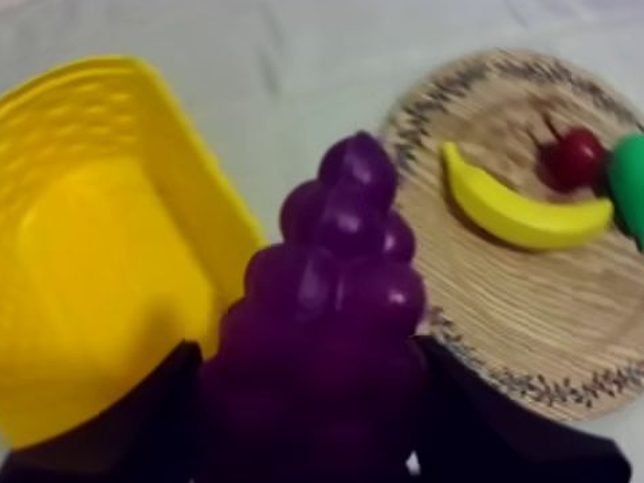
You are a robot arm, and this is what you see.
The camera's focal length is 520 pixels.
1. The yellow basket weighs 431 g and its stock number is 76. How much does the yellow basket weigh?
The yellow basket weighs 431 g.
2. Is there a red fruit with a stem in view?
Yes, there is.
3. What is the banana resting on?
The banana is resting on a round wooden plate.
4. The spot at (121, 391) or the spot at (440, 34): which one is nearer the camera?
spot at (121, 391)
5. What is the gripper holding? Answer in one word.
Grapes
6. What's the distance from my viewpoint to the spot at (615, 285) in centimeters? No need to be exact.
40
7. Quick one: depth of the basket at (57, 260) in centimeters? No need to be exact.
37
